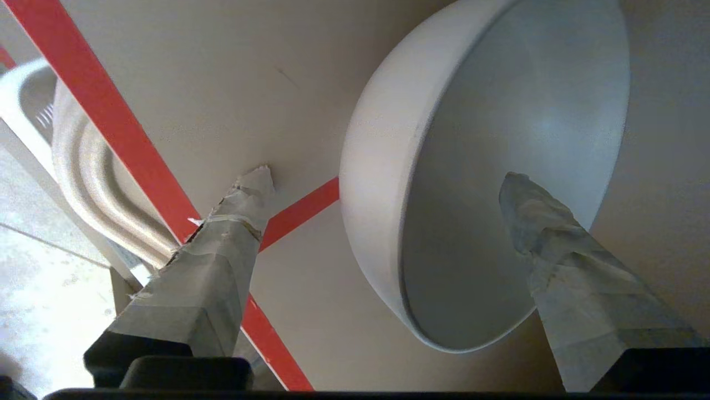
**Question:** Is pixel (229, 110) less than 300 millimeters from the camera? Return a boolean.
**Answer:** True

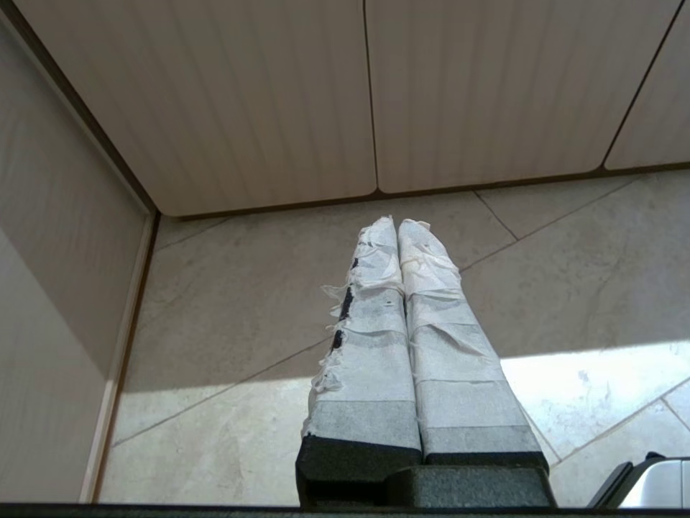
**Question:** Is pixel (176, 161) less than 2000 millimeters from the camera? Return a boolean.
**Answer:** True

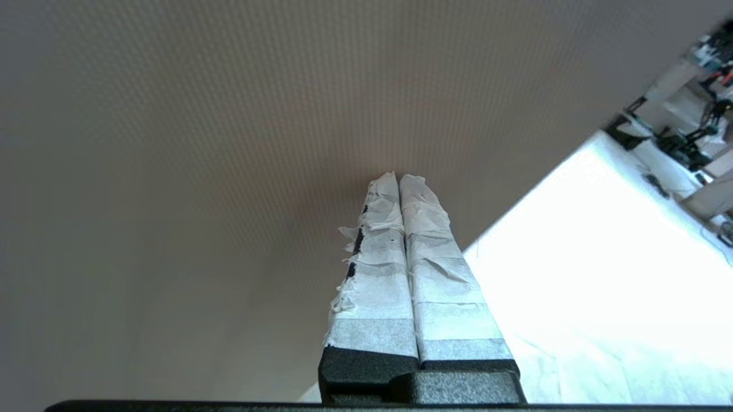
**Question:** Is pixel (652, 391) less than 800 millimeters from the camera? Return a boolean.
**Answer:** False

